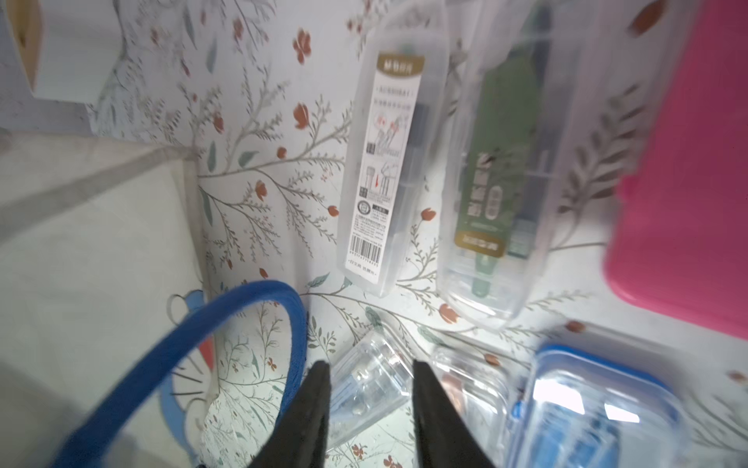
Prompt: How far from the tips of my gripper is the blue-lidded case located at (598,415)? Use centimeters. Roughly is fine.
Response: approximately 10cm

